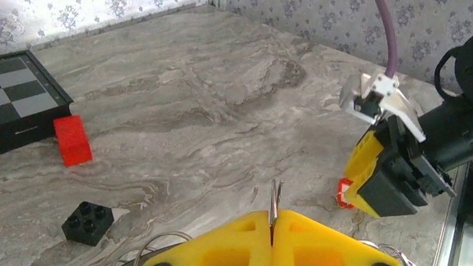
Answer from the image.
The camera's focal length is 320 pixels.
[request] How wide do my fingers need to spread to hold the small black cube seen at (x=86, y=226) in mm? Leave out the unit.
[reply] 35
